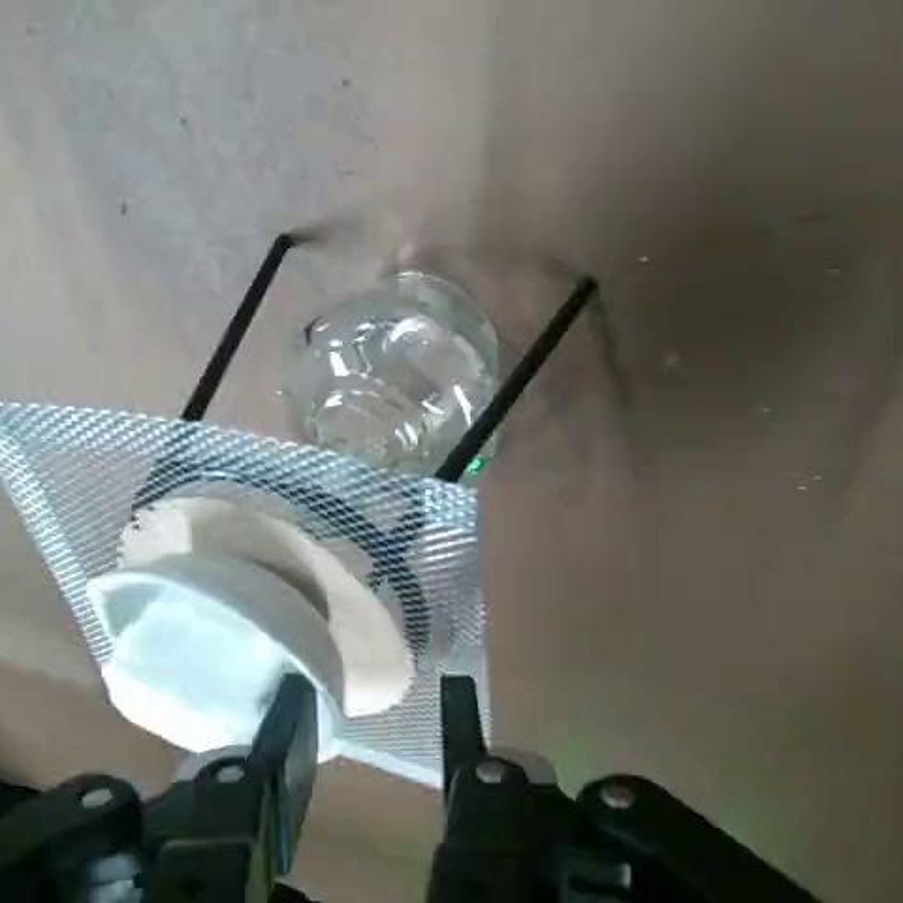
Prompt: right of the claw: the crucible at [194, 649]? Answer yes or no.
Response: no

Prompt: How should the TCP move vertically in its camera image, up or down, to point straight at the crucible at [194, 649]?
Response: up

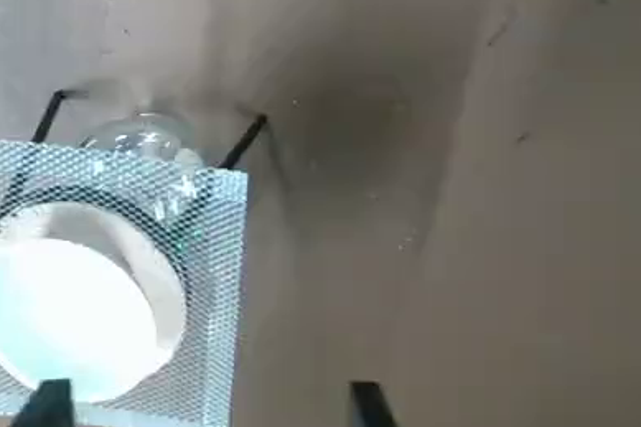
Prompt: right of the claw: the glossy round crucible at [74, 309]? Answer yes or no.
Response: no

